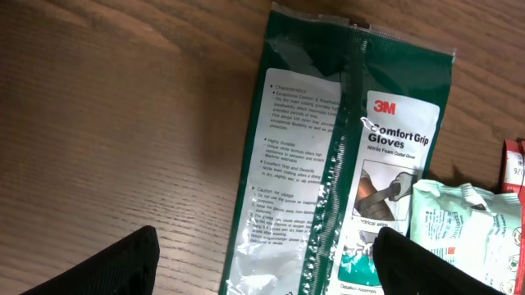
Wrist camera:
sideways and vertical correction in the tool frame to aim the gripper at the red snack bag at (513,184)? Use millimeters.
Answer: right by 192 millimeters, down by 42 millimeters
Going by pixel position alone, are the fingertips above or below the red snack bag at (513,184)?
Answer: below
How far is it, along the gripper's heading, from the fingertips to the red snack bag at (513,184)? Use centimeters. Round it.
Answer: around 10 centimeters
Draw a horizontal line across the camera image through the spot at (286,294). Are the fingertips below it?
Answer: no
